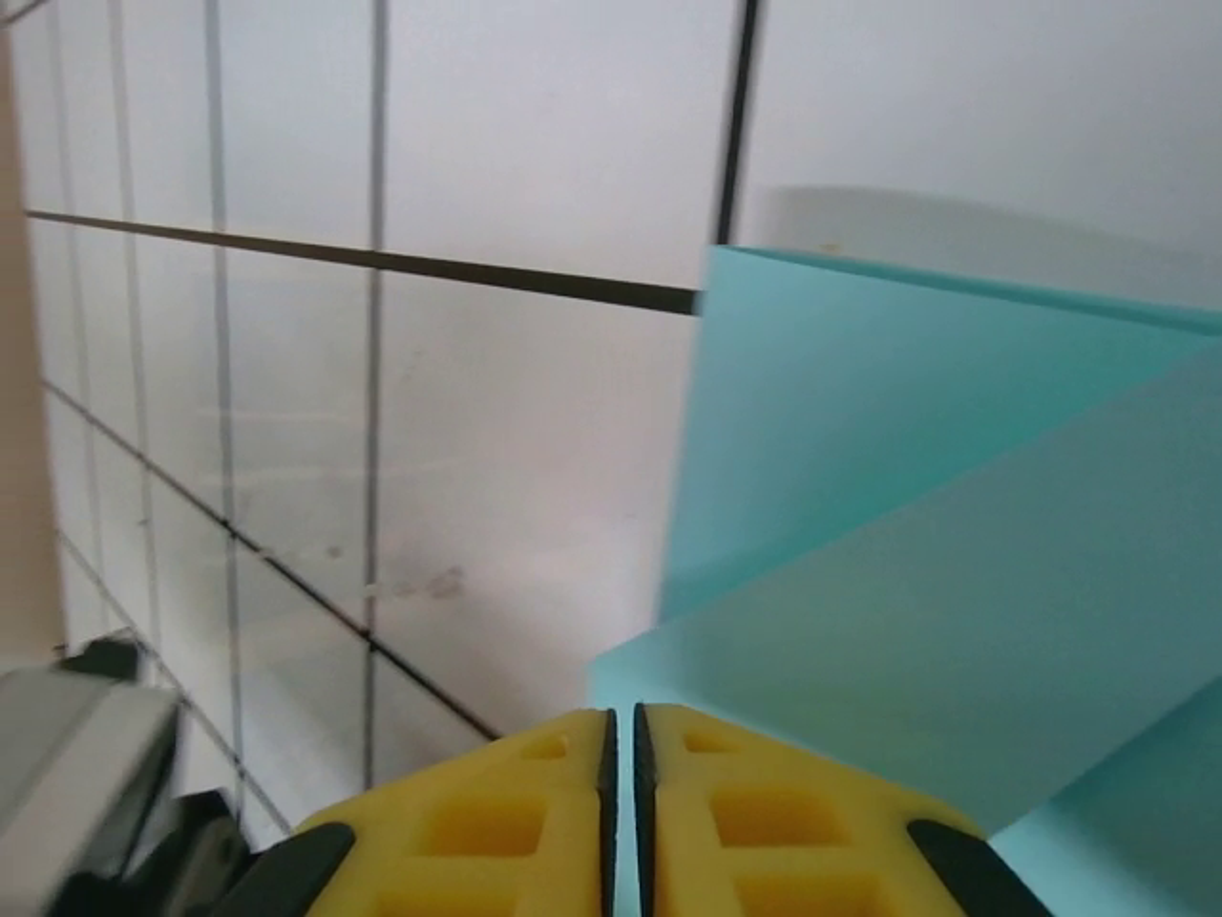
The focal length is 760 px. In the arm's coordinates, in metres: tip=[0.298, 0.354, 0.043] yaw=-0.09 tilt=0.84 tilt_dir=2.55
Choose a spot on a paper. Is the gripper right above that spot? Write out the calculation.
Paper: at (917, 516)
Spot straight below the gripper: (767, 676)
Gap right in the image ≈ 0.028 m
Gap up in the image ≈ 0.030 m
Image right, in the arm's axes = (cos(yaw), sin(yaw)) = (cos(-0.09), sin(-0.09)) = (0.996, -0.090)
Image up, in the arm's axes = (-sin(yaw), cos(yaw)) = (0.090, 0.996)
Move = gap right · image right + gap up · image up = 0.028 · (0.996, -0.090) + 0.030 · (0.090, 0.996) = (0.031, 0.027) m
Goal = tip + move = (0.298, 0.354) + (0.031, 0.027) = (0.329, 0.381) m
Length of the move = √(0.031² + 0.027²) = 0.041 m
Lined up (within 0.02 m)? 0.041 ≥ 0.02, so no
